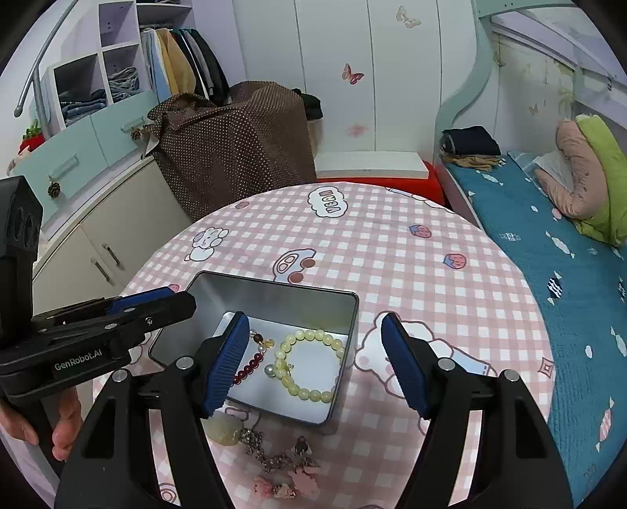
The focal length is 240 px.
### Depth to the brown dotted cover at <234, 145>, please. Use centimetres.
69.6 cm

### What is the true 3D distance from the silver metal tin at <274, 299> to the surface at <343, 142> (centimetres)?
140.2 cm

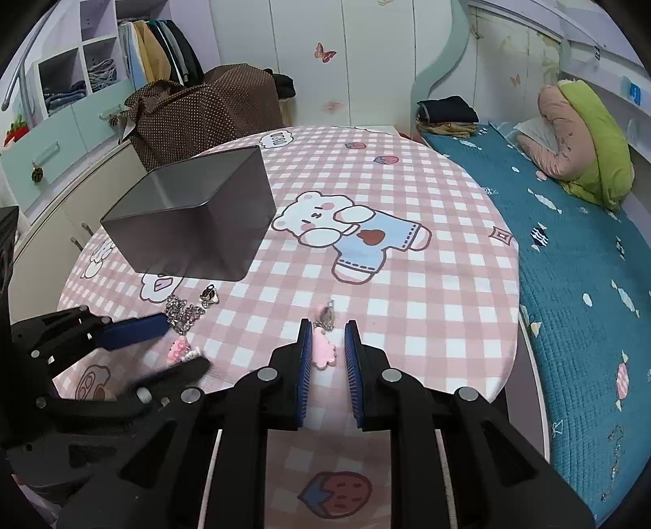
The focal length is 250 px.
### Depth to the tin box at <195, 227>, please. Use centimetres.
14.3 cm

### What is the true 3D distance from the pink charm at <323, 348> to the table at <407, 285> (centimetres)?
6.9 cm

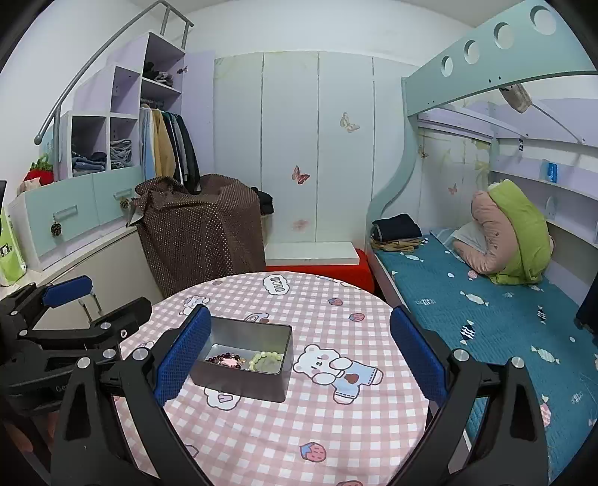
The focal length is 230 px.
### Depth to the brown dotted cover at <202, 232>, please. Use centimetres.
90.3 cm

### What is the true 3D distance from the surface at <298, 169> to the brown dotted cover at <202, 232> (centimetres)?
89.7 cm

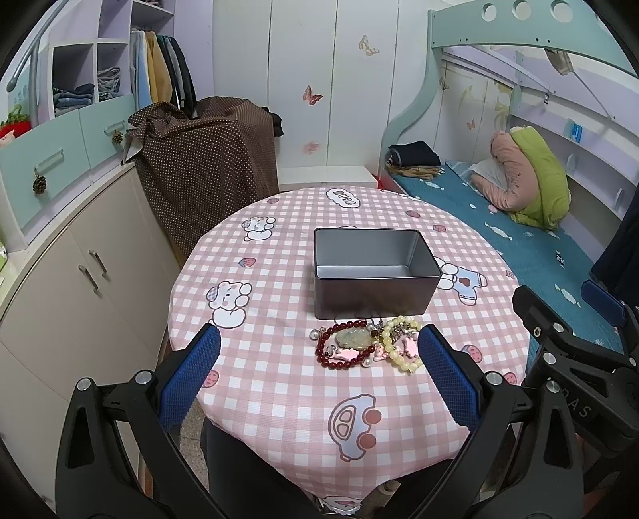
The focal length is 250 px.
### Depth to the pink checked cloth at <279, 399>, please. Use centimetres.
20.7 cm

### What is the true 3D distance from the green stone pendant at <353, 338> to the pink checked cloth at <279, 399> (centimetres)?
10.5 cm

